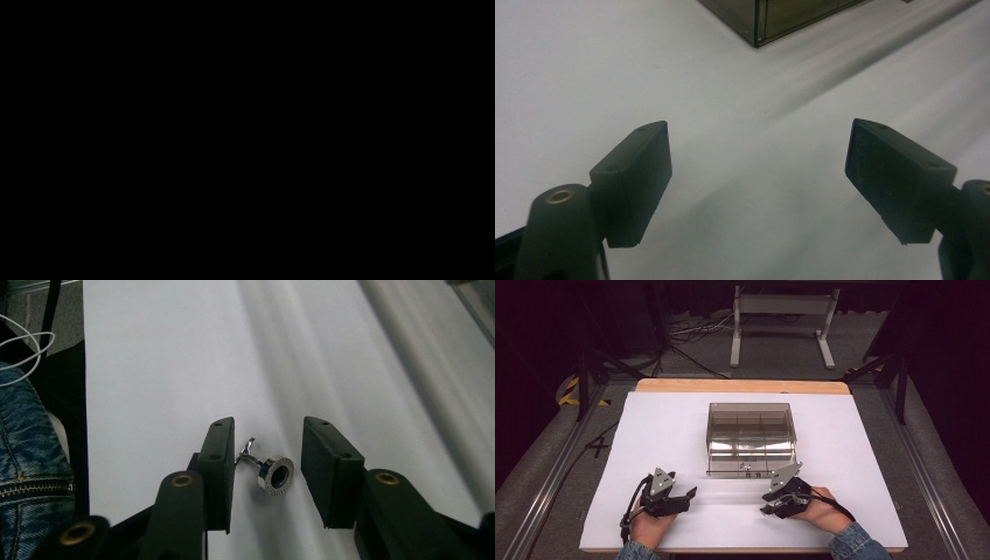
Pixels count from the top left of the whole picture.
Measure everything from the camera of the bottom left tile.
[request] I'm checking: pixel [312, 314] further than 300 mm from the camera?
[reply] No
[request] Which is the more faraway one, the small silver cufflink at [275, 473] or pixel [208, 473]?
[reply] The small silver cufflink at [275, 473] is farther.
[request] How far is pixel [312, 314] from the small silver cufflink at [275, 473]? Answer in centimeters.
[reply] 9.9 cm
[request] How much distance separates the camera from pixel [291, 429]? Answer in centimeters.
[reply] 13.0 cm from the camera.
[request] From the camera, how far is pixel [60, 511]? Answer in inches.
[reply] Around 7.3 in.
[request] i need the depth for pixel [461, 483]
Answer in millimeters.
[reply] About 116 mm from the camera.
